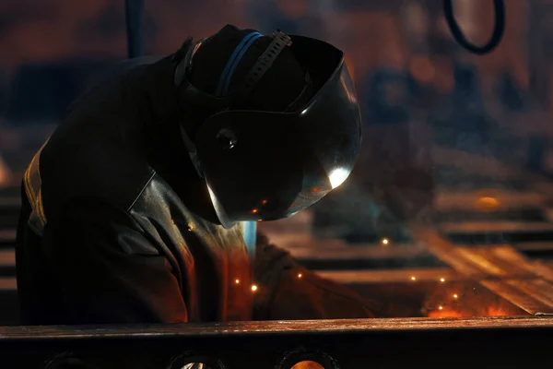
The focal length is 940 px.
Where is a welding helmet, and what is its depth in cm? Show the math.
Position in the image: (273, 139)
Edges: (210, 195), (343, 53)
Size in the image = sqrt((343 - 210)^2 + (195 - 53)^2) = 195 px
True size ≈ 29.6 cm
Distance = focal length * true size / size in the image = 940 * 29.6 / 195 = 142.7 cm
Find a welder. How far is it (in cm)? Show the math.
Position in the image: (190, 185)
Edges: (21, 296), (350, 80)
Size in the image = sqrt((350 - 21)^2 + (296 - 80)^2) = 394 px
True size ≈ 60.7 cm
Distance = focal length * true size / size in the image = 940 * 60.7 / 394 = 144.8 cm
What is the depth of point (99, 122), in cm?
147.5
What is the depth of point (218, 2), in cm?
210.8
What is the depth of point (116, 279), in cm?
140.9
